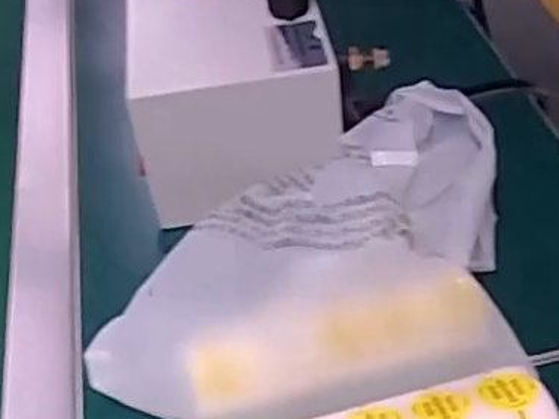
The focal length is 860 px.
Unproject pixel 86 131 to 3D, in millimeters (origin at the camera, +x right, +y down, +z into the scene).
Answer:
(-210, -84, 963)

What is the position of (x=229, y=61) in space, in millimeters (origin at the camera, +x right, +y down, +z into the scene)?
(-29, -87, 523)

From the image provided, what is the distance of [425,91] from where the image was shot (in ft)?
1.91

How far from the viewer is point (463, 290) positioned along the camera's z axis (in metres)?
0.46

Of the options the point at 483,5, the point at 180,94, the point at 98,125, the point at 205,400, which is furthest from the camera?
the point at 483,5

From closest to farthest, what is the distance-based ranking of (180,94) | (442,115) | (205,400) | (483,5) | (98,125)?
1. (205,400)
2. (180,94)
3. (442,115)
4. (98,125)
5. (483,5)

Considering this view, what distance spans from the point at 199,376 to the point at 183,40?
21.2 centimetres

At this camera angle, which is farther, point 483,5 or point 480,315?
point 483,5

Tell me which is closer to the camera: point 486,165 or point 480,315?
point 480,315

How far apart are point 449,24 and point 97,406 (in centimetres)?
62.1

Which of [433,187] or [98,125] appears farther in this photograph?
[98,125]

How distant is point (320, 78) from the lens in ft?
1.70

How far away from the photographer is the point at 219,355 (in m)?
0.44

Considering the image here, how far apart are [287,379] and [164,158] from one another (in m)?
0.18

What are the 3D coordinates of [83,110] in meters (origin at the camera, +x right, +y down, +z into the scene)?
(-0.211, -0.105, 0.954)

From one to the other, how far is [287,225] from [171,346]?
105 millimetres

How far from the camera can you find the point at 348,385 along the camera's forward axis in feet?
1.46

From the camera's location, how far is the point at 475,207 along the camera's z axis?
1.744 feet

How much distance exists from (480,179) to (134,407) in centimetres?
25.5

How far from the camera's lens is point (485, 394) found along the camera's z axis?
0.38 meters

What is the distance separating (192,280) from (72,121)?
0.24m

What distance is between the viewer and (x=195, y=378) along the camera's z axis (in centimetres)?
43.9

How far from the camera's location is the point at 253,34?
545 mm
